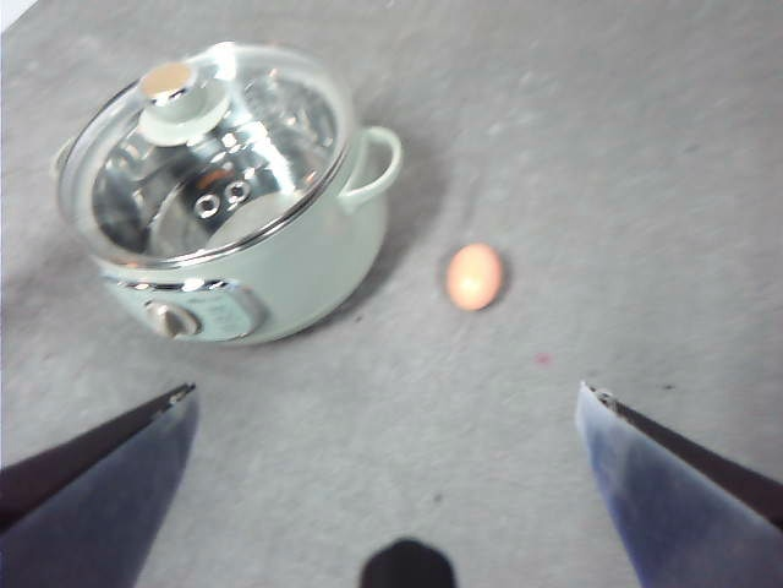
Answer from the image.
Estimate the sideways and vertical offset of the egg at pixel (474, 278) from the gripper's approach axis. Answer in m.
0.059 m right, 0.077 m down.
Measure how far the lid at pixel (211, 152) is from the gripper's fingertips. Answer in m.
0.425 m.
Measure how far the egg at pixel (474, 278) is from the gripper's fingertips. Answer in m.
0.314 m.
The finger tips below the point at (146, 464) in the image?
No.
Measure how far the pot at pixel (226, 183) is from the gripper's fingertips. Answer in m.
0.435 m.
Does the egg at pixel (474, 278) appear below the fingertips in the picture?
No.
